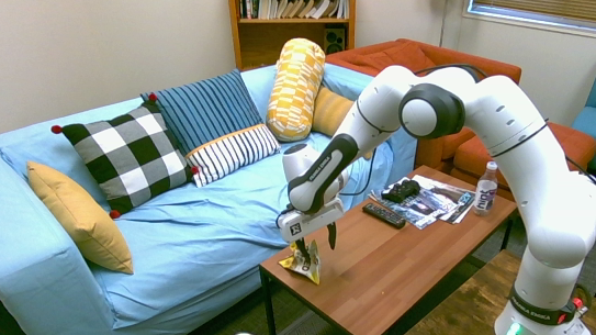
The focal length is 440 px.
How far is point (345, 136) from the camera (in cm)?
93.5
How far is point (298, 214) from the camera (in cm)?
120.3
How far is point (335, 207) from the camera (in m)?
1.264
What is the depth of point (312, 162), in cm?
111.7
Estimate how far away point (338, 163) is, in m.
0.962
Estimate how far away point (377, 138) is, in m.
0.941
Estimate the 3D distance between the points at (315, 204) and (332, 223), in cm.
25.3
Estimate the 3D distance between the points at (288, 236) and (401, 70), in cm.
55.8
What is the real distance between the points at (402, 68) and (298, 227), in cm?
53.8
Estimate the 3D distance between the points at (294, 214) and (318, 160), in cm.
26.2
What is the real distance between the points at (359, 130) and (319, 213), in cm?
37.5
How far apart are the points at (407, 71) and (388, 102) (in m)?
0.071
